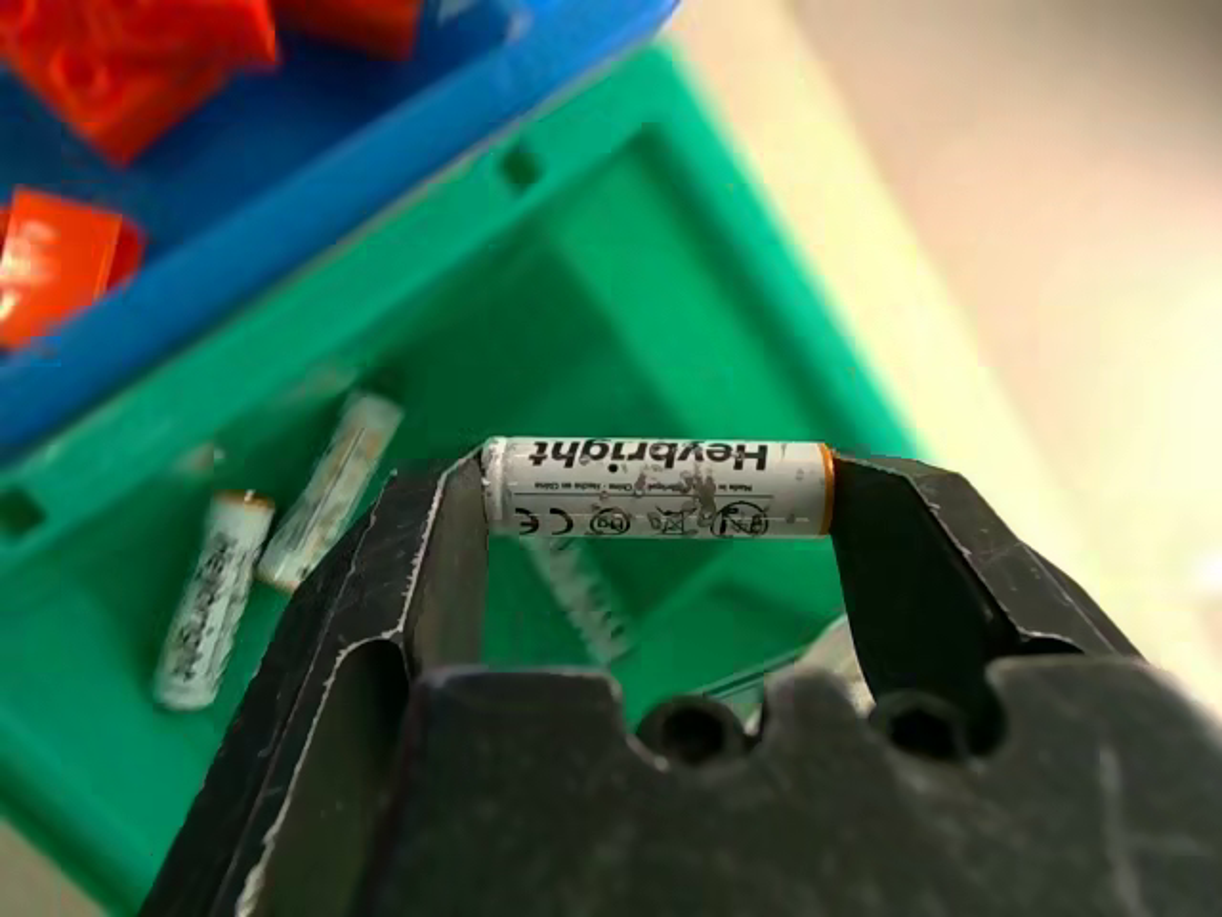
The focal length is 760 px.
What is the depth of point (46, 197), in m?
0.146
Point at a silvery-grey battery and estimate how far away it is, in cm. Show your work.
Pixel: (548, 488)
Edges: (485, 486), (830, 492)
Size in the image = √((830 − 485)² + (492 − 486)²) = 345 px
Real size ≈ 4.7 cm
Distance from the camera = focal length × real size ÷ size in the image = 760 × 4.7 ÷ 345 = 10.4 cm
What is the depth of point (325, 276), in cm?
12.3
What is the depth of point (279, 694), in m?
0.060
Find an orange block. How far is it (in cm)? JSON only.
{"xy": [65, 253], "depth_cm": 14.4}
